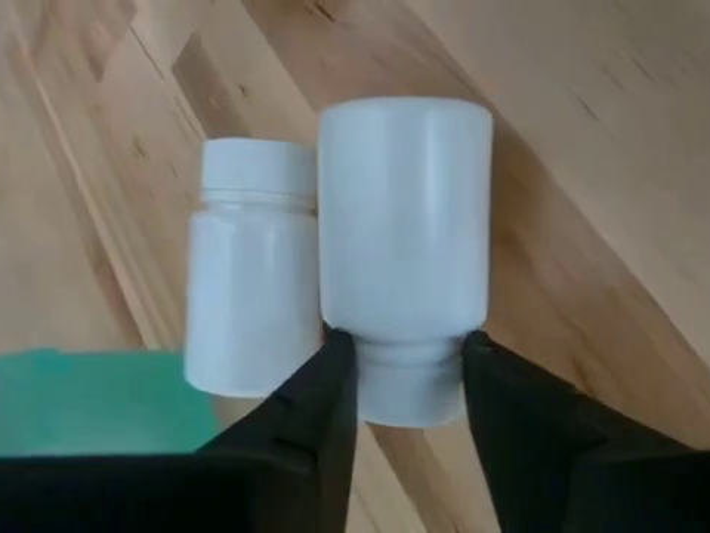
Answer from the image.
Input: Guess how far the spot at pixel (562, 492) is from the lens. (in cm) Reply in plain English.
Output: Along the camera's viewing axis, the spot at pixel (562, 492) is 6.2 centimetres out.
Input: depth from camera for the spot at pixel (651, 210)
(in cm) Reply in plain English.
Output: From where the picture was taken, the spot at pixel (651, 210) is about 10.0 centimetres away.
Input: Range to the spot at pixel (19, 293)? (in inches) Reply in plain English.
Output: The spot at pixel (19, 293) sits 10.1 inches from the camera.
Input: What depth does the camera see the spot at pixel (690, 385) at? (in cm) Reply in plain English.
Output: The spot at pixel (690, 385) sits 9.8 centimetres from the camera.
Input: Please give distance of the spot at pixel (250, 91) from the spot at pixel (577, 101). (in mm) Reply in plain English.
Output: The actual distance between the spot at pixel (250, 91) and the spot at pixel (577, 101) is close to 104 millimetres.
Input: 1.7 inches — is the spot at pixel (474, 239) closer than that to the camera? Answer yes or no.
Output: No
